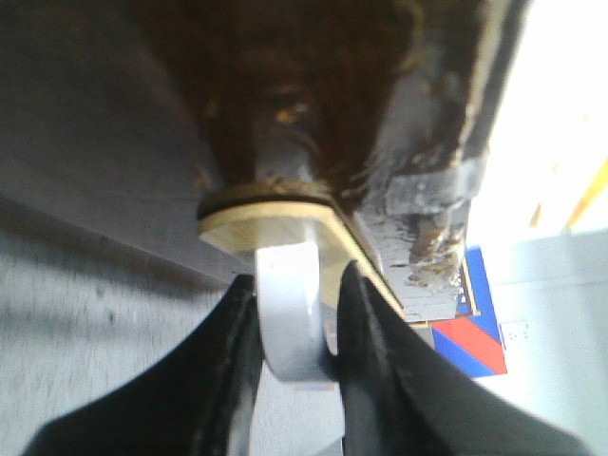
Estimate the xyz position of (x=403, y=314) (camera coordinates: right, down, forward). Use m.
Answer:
(0.067, 0.073, 0.317)

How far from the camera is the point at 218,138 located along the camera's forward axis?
7.1 cm

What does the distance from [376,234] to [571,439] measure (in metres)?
0.061

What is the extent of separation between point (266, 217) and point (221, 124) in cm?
2.8

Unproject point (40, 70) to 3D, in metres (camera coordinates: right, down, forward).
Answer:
(-0.032, -0.017, 0.058)

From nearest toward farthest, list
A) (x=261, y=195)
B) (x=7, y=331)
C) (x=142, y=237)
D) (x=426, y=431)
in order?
(x=426, y=431), (x=261, y=195), (x=142, y=237), (x=7, y=331)

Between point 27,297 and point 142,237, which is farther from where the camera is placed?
point 27,297

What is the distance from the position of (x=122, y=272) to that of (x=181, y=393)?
0.798ft

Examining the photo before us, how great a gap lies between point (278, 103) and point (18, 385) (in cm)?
21.6

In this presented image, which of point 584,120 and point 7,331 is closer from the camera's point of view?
point 584,120

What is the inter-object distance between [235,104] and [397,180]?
37 mm

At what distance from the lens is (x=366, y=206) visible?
0.098 m

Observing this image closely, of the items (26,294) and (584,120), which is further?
(26,294)

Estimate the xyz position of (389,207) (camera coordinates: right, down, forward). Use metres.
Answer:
(0.018, 0.000, 0.099)

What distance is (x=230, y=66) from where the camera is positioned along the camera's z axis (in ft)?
0.185

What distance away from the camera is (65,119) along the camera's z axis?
0.068 metres

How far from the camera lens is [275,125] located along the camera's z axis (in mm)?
68

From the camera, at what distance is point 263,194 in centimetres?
9.1

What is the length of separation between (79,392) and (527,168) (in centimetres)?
24.2

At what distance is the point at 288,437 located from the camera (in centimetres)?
49.8

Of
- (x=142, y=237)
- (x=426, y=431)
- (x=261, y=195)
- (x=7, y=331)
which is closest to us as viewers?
(x=426, y=431)

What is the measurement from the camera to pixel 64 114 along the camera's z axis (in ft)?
0.218

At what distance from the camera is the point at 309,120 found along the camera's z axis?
67 mm
